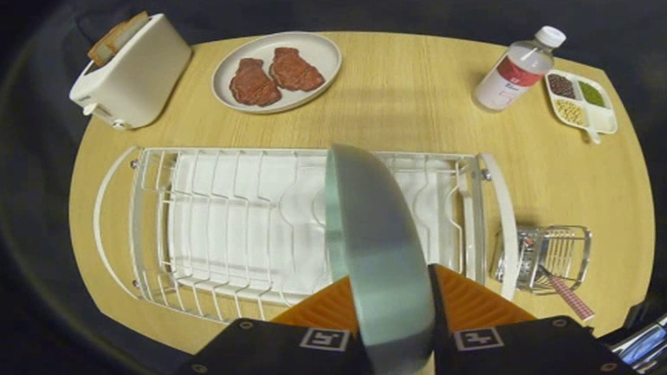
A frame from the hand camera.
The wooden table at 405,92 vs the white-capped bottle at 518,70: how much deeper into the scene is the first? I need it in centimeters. Roughly 13.0 centimetres
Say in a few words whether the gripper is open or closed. Closed around an object
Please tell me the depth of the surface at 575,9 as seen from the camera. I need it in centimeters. Roughly 26.5 centimetres
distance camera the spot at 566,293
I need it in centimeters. Roughly 21.0 centimetres
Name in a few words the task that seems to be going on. Handling dishware over a rack
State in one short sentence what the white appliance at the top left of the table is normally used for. It is normally used for toasting slices of bread.
